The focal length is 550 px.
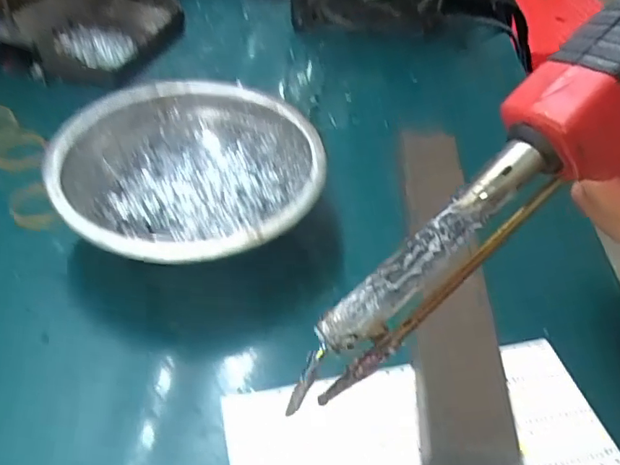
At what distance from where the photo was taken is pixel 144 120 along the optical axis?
30.0 cm

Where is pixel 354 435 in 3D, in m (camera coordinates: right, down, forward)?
(0.017, 0.077, 0.208)

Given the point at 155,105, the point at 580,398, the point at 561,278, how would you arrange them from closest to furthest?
the point at 580,398
the point at 561,278
the point at 155,105

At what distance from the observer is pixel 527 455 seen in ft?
0.666

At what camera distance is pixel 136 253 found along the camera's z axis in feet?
0.717

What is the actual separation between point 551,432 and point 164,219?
19.0 centimetres

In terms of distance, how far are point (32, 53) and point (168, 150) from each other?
6.00 inches

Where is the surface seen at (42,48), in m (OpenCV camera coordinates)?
(-0.185, -0.128, 0.379)

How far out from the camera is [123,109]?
11.41 inches

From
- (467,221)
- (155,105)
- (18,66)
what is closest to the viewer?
(467,221)

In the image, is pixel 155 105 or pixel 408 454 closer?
pixel 408 454

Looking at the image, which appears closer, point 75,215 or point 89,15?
point 75,215

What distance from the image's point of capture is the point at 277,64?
1.343 ft

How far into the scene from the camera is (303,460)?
20.2cm

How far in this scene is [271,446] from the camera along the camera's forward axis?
204mm

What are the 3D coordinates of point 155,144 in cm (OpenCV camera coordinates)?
(-8.6, -4.9, 30.2)

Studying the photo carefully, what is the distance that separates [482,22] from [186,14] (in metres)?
0.247

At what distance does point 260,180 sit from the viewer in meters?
0.306

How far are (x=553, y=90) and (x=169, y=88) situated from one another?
21.0cm

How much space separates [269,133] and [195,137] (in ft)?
0.148

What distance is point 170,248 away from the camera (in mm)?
219

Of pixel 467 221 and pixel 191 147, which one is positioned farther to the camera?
pixel 191 147

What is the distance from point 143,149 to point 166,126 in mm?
21
